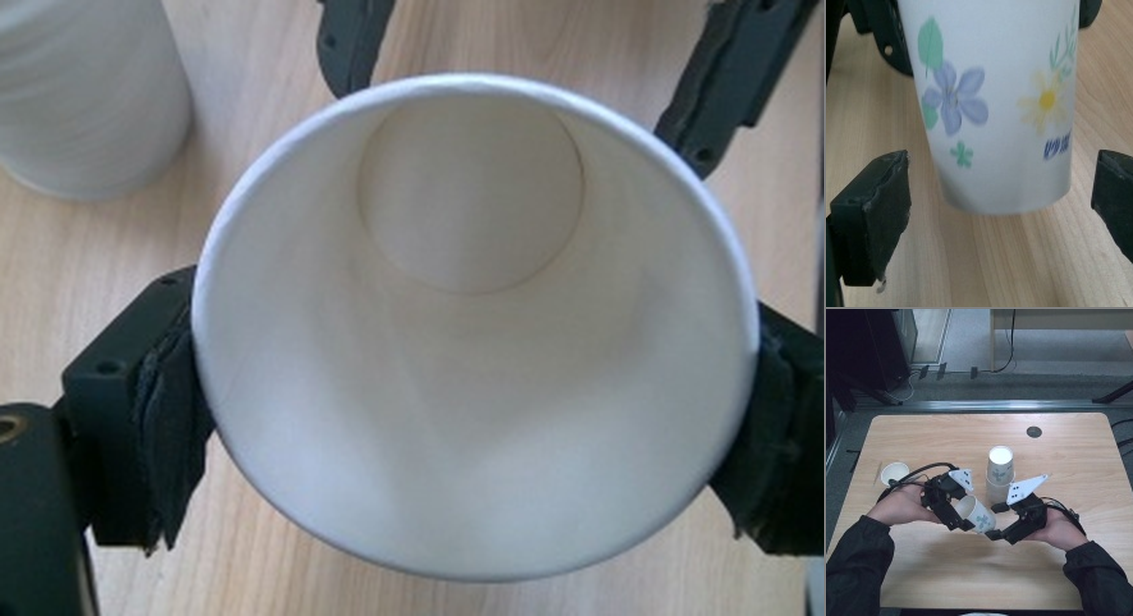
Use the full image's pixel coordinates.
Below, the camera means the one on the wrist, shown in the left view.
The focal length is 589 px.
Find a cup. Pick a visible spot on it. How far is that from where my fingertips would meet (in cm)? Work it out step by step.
Where the fingertips would meet: pixel (425, 302), depth ≈ 11.2 cm
Cup: pixel (471, 320), depth ≈ 12.3 cm
Forward = object depth - fingertip depth = 12.3 - 11.2 = 1.1 cm
Right of the fingertips ≈ 1.1 cm
Down from the fingertips ≈ 0.4 cm
Distance = √(forward² + right² + down²) = √(1.1² + 1.1² + 0.4²) = 1.6 cm
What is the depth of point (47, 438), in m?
0.063
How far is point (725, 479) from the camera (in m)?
0.077
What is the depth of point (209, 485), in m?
0.193
